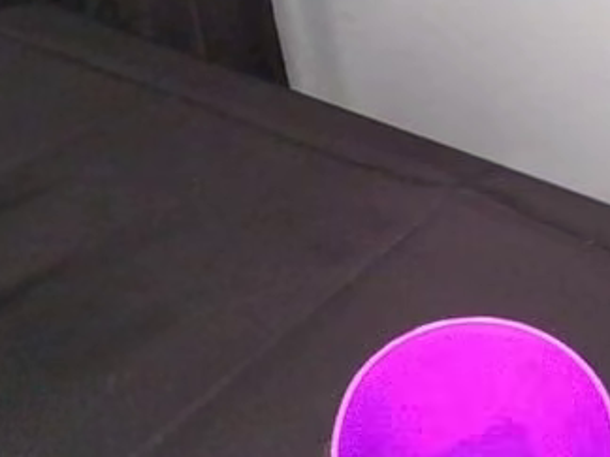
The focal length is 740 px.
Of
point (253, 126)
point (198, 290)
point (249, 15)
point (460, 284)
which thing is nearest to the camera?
point (460, 284)

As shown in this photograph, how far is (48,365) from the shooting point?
0.374 m

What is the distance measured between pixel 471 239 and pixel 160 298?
165 mm

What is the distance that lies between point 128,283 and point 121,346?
0.159 ft

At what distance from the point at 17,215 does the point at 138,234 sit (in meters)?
0.088

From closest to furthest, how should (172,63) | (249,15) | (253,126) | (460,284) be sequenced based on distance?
(460,284), (253,126), (172,63), (249,15)

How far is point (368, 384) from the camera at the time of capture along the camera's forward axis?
0.167 m

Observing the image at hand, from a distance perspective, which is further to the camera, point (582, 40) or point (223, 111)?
point (582, 40)

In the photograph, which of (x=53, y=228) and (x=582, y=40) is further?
(x=582, y=40)

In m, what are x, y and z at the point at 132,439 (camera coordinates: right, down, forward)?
(-0.071, 0.089, 0.327)

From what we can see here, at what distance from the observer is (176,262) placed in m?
0.421

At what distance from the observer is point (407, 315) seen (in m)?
0.356

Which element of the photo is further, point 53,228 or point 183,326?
point 53,228

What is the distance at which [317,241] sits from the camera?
415mm

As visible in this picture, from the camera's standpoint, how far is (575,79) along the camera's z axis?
0.677 metres

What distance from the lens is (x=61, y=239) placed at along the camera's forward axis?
45.9cm

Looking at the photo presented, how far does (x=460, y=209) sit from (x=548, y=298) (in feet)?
0.283

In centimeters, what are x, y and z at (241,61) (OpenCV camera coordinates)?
(-6.8, -18.9, 86.3)

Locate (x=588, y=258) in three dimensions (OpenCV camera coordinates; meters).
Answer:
(0.144, 0.015, 0.363)

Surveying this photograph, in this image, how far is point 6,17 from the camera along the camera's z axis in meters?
0.789

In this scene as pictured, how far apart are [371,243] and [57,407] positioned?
17.1 cm

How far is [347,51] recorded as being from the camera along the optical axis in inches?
36.27

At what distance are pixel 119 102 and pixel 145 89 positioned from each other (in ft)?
0.081
